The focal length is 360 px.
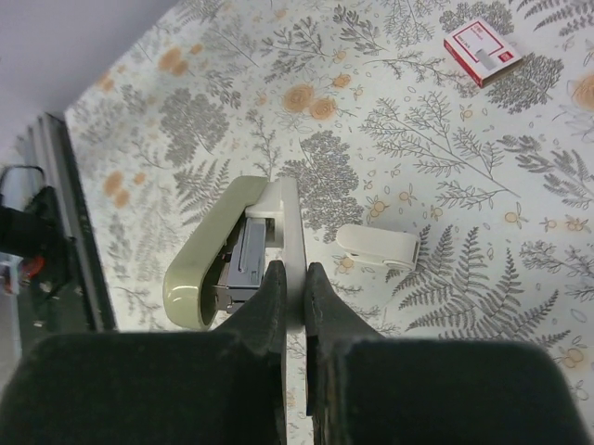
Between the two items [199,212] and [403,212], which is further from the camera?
[199,212]

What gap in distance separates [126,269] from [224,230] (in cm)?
35.2

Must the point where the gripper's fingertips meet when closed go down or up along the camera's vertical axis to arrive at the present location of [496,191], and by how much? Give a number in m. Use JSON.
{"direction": "up", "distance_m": 0.048}

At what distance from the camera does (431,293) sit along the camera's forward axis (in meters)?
0.295

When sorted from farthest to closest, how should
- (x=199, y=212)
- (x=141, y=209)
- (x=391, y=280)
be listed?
1. (x=141, y=209)
2. (x=199, y=212)
3. (x=391, y=280)

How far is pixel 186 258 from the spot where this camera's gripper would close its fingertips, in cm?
4.5

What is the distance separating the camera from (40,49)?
0.629 meters

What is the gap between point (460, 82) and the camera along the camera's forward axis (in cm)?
34.6

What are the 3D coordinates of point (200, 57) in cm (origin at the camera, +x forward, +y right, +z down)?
(54.5, -15.1, -25.7)

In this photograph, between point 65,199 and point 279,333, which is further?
point 65,199

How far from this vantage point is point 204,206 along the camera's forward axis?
43.6 cm

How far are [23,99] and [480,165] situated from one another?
789mm

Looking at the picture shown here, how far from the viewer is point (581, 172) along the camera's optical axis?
0.910 ft

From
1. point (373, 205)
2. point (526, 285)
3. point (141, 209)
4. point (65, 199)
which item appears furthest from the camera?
point (65, 199)

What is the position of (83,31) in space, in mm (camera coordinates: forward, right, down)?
(640, -386, -348)

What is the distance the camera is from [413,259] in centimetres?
29.5

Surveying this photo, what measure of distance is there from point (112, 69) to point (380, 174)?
564mm

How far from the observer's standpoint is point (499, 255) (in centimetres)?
28.3

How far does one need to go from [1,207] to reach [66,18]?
352 mm

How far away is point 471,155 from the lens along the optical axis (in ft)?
1.045

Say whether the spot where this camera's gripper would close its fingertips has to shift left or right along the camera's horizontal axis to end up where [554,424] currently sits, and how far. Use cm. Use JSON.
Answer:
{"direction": "right", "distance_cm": 2.1}

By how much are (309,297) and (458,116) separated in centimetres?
29.9

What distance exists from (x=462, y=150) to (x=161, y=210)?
35.6 cm

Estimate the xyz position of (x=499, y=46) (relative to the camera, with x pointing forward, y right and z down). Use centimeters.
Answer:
(32.9, 18.2, -16.5)

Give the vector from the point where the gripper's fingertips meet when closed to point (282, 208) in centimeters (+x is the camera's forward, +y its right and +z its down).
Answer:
(3.2, -0.8, -2.8)

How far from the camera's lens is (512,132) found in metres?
0.310
